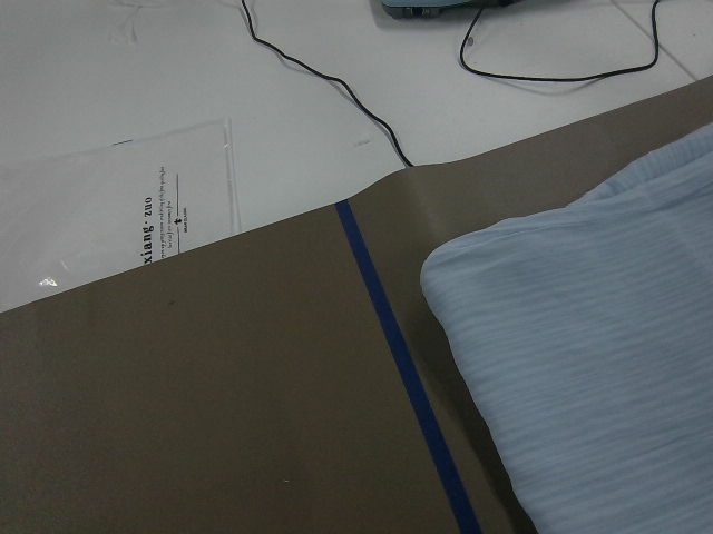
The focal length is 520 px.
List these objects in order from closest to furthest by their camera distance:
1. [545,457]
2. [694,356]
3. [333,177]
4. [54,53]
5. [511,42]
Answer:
1. [545,457]
2. [694,356]
3. [333,177]
4. [511,42]
5. [54,53]

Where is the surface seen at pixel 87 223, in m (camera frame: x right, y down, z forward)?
(-0.281, -0.049, 0.540)

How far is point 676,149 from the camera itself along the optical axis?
0.35 m

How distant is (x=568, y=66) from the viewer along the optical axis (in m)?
0.58

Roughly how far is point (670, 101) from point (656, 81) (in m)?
0.19

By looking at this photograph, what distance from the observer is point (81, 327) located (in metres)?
0.35

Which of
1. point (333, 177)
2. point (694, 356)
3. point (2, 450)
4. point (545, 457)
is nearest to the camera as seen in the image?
point (545, 457)

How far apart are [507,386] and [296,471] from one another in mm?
125

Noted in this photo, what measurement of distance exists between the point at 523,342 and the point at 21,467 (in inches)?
12.02

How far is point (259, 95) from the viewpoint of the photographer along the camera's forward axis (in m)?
0.62

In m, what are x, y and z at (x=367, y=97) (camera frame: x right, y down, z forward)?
(0.012, -0.198, 0.593)

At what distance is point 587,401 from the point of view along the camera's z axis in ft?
0.91

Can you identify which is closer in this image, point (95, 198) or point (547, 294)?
point (547, 294)

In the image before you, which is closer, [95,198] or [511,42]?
[95,198]

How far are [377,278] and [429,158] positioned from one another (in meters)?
0.23

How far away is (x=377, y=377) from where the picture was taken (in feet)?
1.02

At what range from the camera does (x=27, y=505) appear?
296 millimetres

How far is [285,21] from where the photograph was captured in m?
0.69

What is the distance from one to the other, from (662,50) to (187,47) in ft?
1.89

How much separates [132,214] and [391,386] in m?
0.37

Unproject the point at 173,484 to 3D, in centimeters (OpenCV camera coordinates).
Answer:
(-10.4, 12.2, 29.3)

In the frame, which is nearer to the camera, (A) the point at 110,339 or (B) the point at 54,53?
(A) the point at 110,339

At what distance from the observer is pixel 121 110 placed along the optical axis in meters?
0.63
